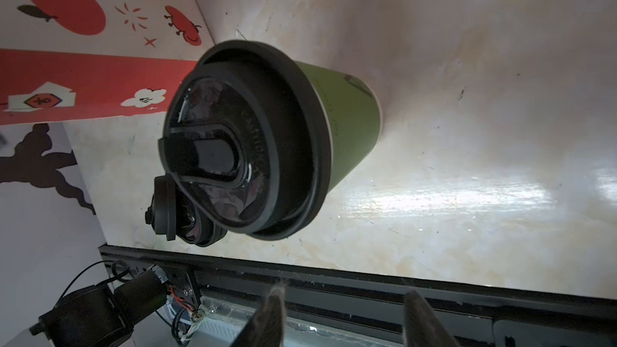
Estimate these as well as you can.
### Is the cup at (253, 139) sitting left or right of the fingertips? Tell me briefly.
Left, I think.

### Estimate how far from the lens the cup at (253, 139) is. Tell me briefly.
It's about 103 millimetres away.

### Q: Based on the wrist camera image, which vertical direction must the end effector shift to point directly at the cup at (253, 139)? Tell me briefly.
Go up to aim at the cup at (253, 139).

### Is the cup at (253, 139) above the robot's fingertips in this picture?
Yes.

